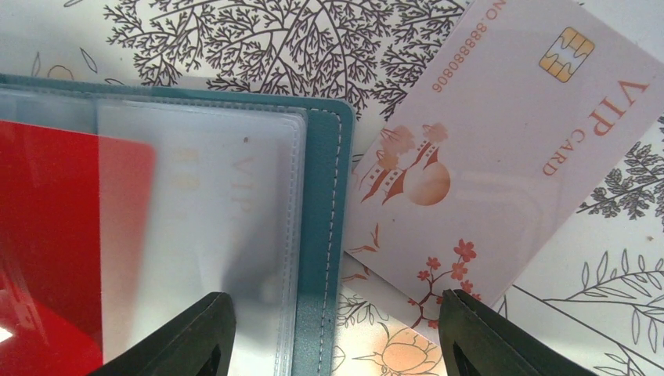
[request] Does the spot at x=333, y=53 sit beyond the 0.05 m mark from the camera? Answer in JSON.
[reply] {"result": true}
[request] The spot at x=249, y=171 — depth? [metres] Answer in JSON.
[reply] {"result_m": 0.090}
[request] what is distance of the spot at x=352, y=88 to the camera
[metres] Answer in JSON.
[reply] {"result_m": 0.093}
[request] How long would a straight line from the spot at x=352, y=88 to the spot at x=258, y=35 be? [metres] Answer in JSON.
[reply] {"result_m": 0.030}
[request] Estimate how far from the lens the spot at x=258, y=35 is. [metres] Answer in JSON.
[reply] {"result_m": 0.093}
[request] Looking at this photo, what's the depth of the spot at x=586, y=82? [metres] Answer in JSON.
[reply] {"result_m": 0.084}
